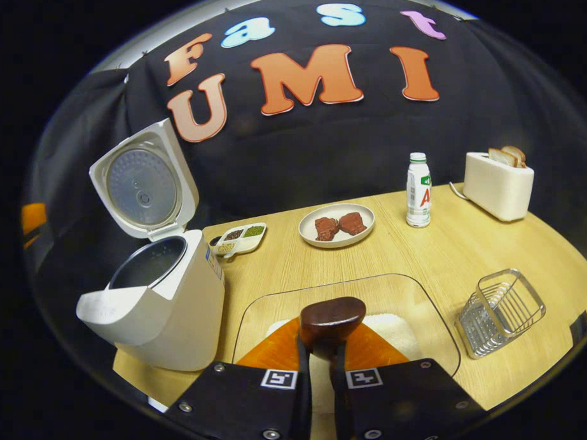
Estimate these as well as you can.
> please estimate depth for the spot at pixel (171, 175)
336 millimeters
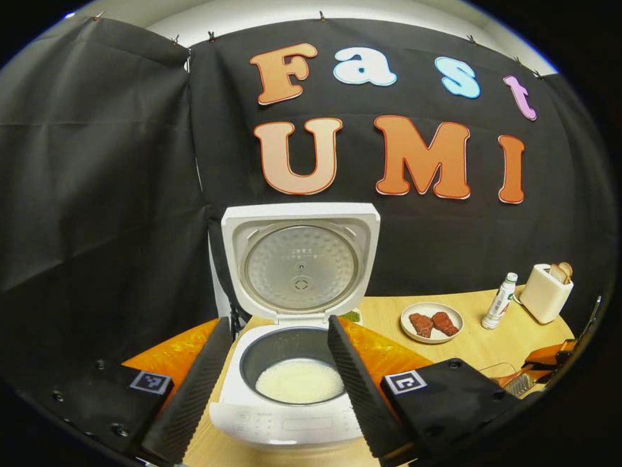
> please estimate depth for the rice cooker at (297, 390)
331 millimeters
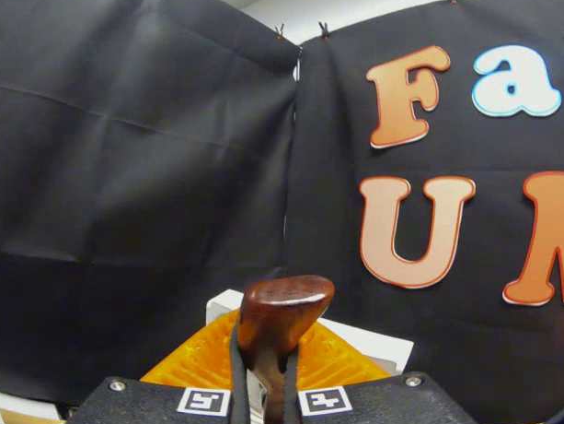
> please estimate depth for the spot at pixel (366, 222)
796 millimeters
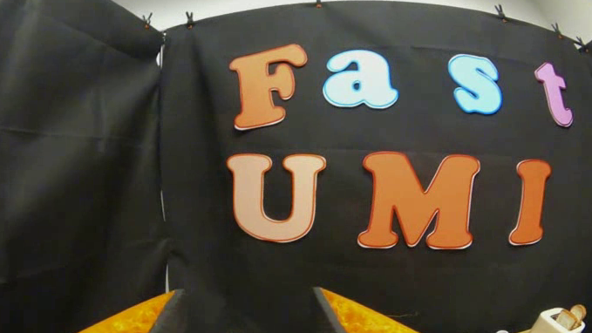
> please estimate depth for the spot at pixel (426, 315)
651 millimeters
